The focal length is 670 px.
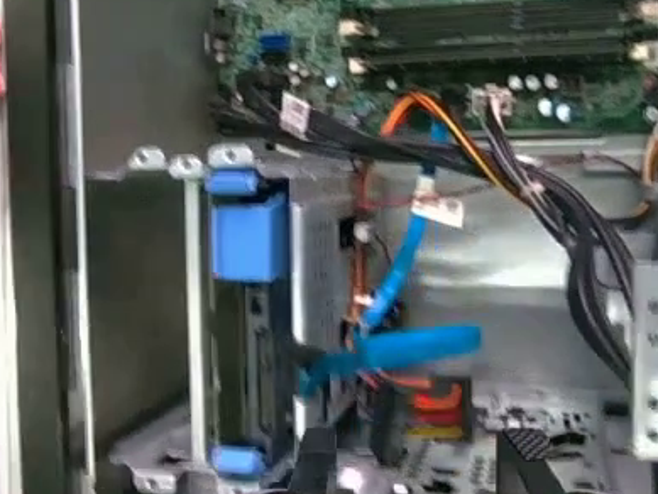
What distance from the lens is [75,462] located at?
26.7 cm

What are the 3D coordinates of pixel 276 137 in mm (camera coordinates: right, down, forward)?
(-25, -54, 329)

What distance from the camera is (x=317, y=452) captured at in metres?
0.141

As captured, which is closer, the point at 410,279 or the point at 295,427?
the point at 295,427

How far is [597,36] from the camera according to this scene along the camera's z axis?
323 millimetres

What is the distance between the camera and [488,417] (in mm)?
358

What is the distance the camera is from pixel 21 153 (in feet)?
0.828

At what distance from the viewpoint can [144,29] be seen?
308 millimetres

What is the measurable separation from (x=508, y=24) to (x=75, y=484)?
28.8 centimetres

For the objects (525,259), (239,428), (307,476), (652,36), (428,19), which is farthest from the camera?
(525,259)

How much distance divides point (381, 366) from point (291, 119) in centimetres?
14.7

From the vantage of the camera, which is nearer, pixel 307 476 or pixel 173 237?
pixel 307 476

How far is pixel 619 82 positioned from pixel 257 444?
24.6cm

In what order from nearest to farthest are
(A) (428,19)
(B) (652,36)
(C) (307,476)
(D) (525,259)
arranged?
(C) (307,476)
(B) (652,36)
(A) (428,19)
(D) (525,259)

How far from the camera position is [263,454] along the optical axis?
0.258m

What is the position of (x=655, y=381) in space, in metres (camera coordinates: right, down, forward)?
(0.101, 0.042, 0.204)

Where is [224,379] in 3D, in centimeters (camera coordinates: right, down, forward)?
(-3.9, 5.0, 26.1)

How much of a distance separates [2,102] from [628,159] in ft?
1.330

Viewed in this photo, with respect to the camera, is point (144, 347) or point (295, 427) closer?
point (295, 427)

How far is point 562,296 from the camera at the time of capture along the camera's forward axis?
1.205ft

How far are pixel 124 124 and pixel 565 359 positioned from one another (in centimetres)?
26.0

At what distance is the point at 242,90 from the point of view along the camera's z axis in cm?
33.7

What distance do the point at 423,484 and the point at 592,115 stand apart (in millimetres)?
199
